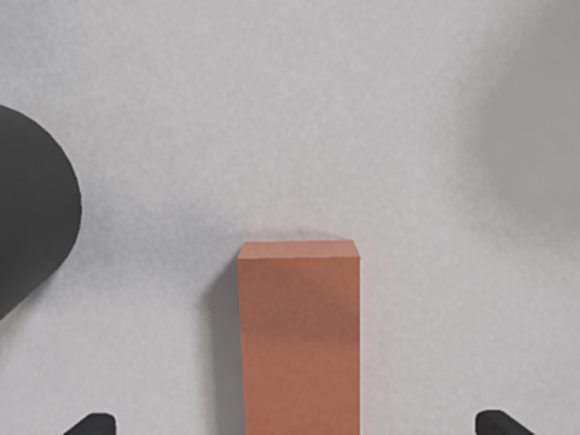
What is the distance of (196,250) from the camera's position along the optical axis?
5.84 inches

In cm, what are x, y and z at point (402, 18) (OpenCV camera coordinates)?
(3.2, -5.6, 13.3)

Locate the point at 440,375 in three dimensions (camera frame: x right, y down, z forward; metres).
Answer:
(0.049, 0.052, 0.154)

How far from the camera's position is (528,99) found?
0.448ft

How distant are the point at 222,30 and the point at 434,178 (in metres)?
0.076

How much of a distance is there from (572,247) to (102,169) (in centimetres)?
14.6

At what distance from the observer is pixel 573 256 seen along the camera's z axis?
5.72 inches

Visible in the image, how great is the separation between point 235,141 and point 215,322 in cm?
5.9

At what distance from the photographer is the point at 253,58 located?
5.37 inches

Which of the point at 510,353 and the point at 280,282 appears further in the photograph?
the point at 510,353

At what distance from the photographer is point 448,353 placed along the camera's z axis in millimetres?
153

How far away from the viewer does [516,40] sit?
0.438ft

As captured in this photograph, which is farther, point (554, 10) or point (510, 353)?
point (510, 353)

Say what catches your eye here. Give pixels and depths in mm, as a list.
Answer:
- block [300,337]: 133 mm

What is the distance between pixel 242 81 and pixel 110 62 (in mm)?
39

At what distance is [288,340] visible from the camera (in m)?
0.134

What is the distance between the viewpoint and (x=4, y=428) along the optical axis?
0.163 metres
